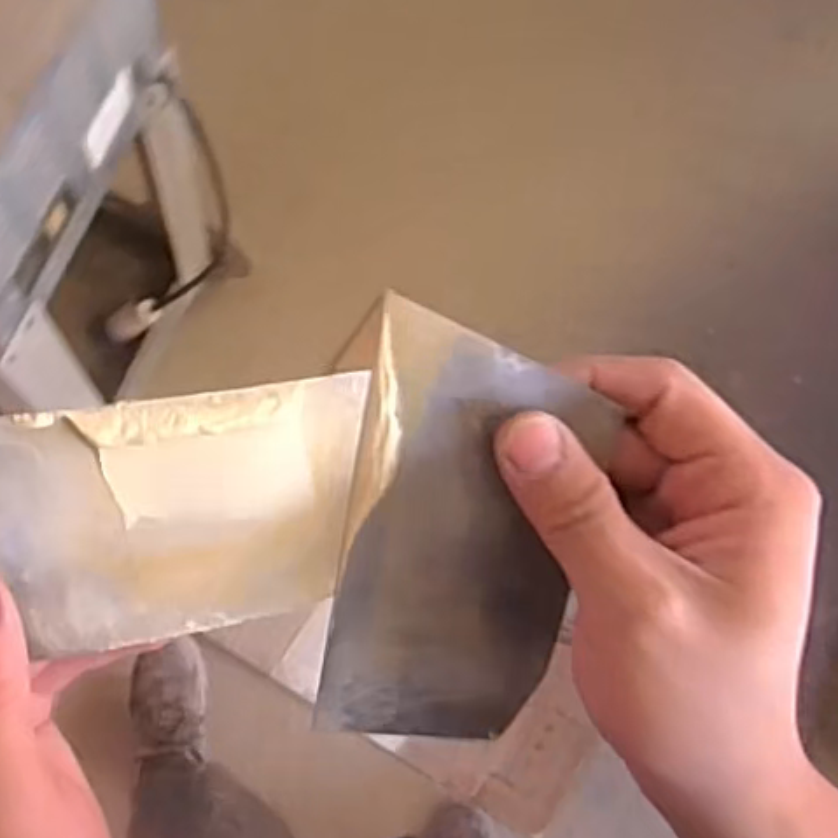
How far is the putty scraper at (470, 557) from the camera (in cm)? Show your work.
Edges: (479, 334), (414, 738)
Physical size ~ 12.5 cm
Apparent size = sqrt((479 - 414)**2 + (738 - 334)**2) = 409 px
Focal length ~ 1010 px
Distance = focal length * physical size / apparent size = 1010 * 12.5 / 409 = 30.9 cm
